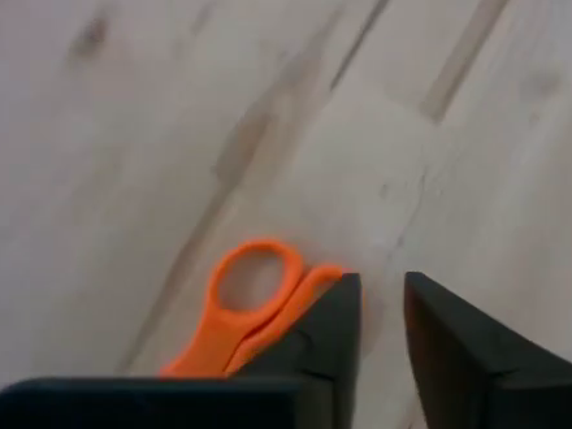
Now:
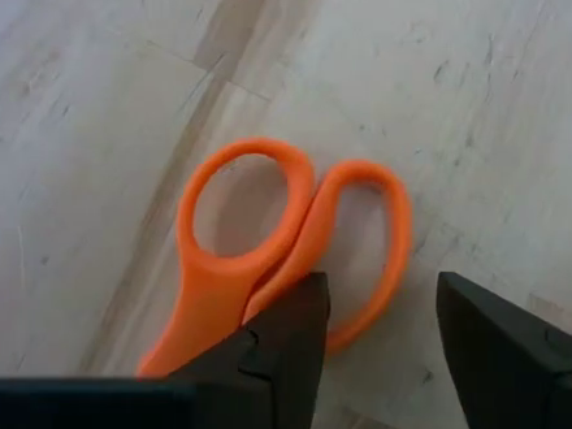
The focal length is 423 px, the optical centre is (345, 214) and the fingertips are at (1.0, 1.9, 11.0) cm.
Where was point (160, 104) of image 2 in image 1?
[188, 202]
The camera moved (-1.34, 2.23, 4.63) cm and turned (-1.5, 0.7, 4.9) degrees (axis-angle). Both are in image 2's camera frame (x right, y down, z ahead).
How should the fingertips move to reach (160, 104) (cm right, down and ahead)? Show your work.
In image 1: (188, 202)
Lens distortion: small
Without the rotation = (188, 202) rotated by (1.5, -0.7, -4.9) degrees = (181, 205)
Disparity in y = 205 - 104 = 101 px
Pixels from centre = 205 - 214 = -9 px
Depth = (focal length * move down - pixels from centre * move ahead) / disparity = (423 * 2.23 - (-9) * 4.63) / 101 = (943.29 - (-41.67)) / 101 = 984.96 / 101 = 9.8 cm
Right of the camera = (x - centre x) * depth / focal length = (160 - 345) * 9.8 / 423 = -4.3 cm
Down from the camera = (y - centre y) * depth / focal length = (104 - 214) * 9.8 / 423 = -2.5 cm
Offset = (right, down, depth) - fingertips = (-4.3, -2.5, 9.8) - (1.0, 1.9, 11.0) = (-5.3, -4.4, -1.2) cm
If I closed now, would that point be between the fingertips? no
